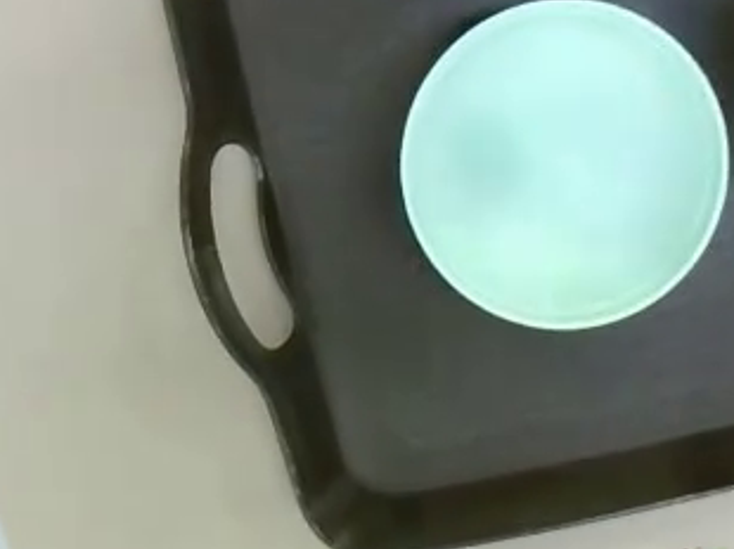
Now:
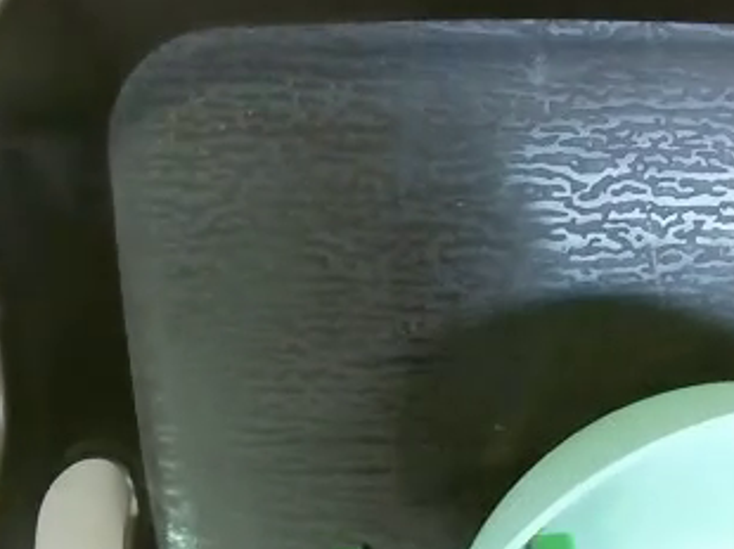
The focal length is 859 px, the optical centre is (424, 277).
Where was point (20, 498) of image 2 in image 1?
[203, 154]
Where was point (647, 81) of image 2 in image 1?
out of view
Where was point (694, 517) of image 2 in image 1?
[551, 115]
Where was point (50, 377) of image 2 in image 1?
[211, 97]
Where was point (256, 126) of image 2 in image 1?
out of view
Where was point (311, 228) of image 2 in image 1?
[329, 8]
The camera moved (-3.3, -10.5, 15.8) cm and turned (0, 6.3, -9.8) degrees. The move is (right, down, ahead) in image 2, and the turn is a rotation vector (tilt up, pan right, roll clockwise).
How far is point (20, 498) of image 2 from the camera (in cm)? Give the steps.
Same point in image 1: (203, 154)
Lens distortion: too large to triangulate
Depth ≈ 14.9 cm
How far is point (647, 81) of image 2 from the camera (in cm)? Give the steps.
Same point in image 1: out of view, so can't triangulate
Depth ≈ 16.0 cm
